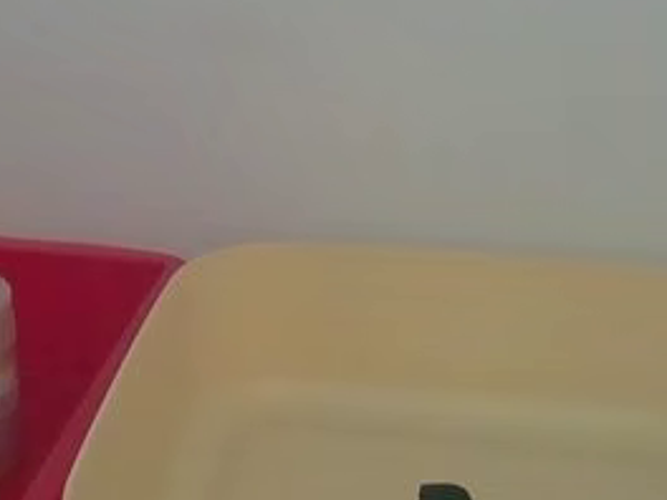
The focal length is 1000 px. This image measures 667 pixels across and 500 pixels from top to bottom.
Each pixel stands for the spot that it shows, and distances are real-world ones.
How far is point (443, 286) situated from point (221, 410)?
114mm

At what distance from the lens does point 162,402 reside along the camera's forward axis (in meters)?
0.389

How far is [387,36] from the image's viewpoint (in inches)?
18.88

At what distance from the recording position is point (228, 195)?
0.516 meters

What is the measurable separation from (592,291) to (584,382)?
0.143ft

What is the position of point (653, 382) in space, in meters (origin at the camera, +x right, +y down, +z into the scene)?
(0.140, 0.060, 0.467)

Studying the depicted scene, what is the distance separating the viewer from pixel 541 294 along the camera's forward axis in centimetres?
45.7

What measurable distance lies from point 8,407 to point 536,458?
226 mm

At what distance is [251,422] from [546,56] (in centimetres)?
21.4

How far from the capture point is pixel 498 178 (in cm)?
50.3

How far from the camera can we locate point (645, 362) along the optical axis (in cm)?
46.4

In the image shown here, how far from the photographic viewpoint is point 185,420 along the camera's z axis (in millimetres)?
427

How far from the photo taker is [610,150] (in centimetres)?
49.4

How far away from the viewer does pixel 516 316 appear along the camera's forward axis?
46.1 centimetres

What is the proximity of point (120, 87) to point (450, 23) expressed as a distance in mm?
163

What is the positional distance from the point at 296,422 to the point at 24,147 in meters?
0.208

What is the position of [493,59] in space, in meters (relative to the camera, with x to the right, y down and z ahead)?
(0.072, -0.087, 0.481)

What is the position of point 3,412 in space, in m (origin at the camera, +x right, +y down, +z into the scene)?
(-0.130, 0.065, 0.377)
